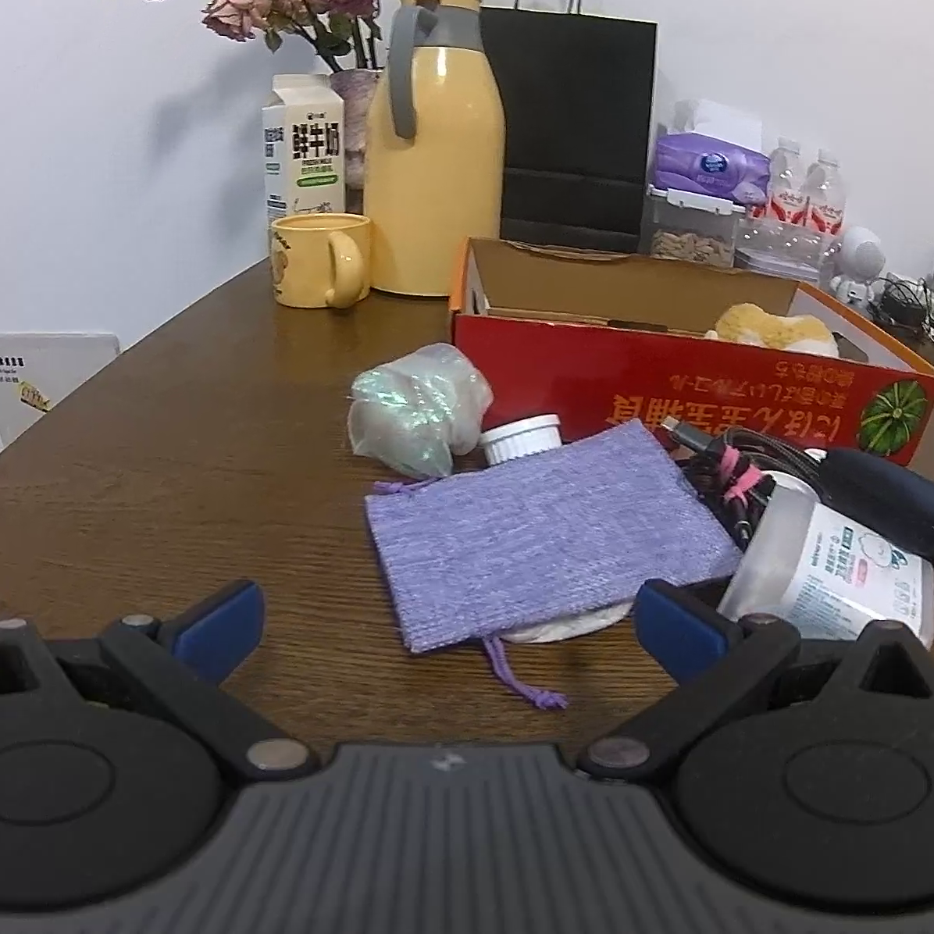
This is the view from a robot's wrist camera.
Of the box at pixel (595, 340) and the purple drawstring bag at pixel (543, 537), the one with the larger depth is the box.
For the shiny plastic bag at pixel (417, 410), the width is 0.06 m.
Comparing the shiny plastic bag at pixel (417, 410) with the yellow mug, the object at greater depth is the yellow mug.
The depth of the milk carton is 0.58 m.
